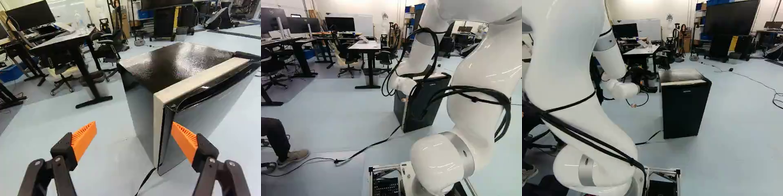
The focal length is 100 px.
Of pixel <216, 113> and the pale edge strip @ <159, 123>, the one in front from the camera's view is the pale edge strip @ <159, 123>.
Of pixel <48, 14> and pixel <187, 18>, the one in front from the camera's view is pixel <48, 14>.
Of pixel <202, 93> and pixel <102, 52>, the one in front from the camera's view is pixel <202, 93>.
Of pixel <145, 10> and pixel <200, 64>, the one in front from the camera's view is pixel <200, 64>.
